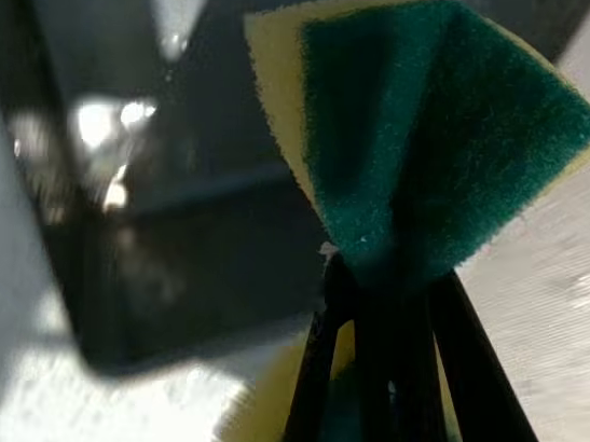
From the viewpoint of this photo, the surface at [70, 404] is 0.274 meters away.
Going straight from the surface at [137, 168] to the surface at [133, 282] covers 0.044 meters.
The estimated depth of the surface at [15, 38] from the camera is 0.253 meters.
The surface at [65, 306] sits 0.268 meters from the camera.
